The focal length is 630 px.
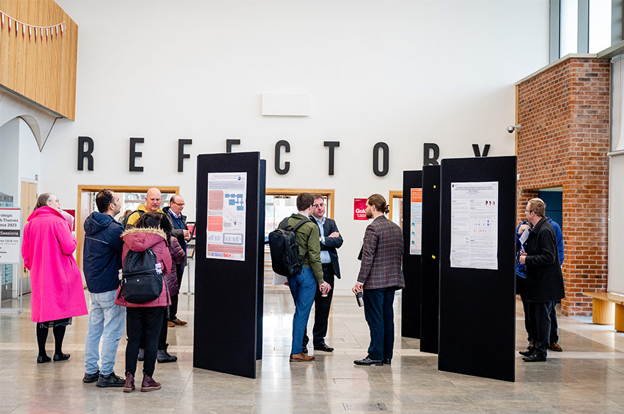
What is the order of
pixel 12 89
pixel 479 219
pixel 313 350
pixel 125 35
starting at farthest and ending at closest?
pixel 125 35 → pixel 12 89 → pixel 313 350 → pixel 479 219

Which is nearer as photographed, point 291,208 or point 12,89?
point 12,89

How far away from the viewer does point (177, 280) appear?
6.22 m

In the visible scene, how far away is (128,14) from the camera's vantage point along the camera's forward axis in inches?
451

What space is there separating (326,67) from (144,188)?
156 inches

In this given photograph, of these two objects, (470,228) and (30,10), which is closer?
(470,228)

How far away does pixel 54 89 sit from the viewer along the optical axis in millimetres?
10273

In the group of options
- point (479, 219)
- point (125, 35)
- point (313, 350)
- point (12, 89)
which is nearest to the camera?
point (479, 219)

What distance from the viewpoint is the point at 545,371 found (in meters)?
5.79

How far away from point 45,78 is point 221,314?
623cm

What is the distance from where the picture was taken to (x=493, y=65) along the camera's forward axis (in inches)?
460

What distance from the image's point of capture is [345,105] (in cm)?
1155

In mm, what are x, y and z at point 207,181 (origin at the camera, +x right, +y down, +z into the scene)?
(-930, -228, 5664)

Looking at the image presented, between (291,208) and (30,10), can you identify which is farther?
(291,208)

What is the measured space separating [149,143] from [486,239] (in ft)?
24.6

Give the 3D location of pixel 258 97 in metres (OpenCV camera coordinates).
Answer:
(-0.96, -1.98, 11.45)

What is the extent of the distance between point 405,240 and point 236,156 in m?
2.75

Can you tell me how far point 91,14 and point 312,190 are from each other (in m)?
5.08

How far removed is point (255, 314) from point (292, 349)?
0.99 metres

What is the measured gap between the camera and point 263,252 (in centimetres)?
580

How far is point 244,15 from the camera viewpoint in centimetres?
1150

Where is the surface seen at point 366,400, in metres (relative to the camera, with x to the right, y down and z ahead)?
(0.41, 1.46, 4.79)

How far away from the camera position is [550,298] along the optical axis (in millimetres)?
6129
